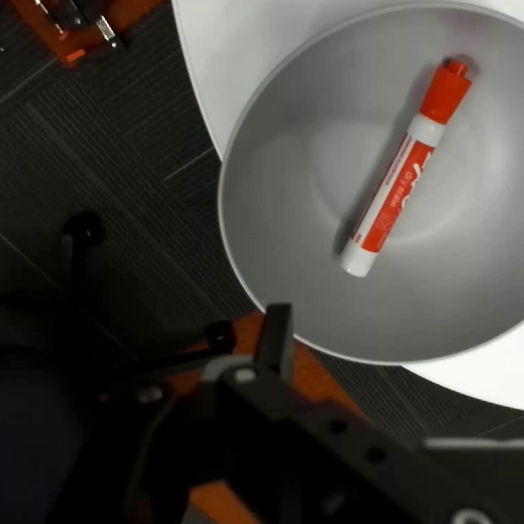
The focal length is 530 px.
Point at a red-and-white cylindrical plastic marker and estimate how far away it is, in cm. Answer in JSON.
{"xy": [448, 88], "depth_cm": 25.0}
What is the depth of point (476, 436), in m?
1.386
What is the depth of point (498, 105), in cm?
26.5
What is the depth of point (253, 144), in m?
0.227
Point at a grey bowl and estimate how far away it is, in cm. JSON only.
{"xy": [487, 244], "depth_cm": 29.6}
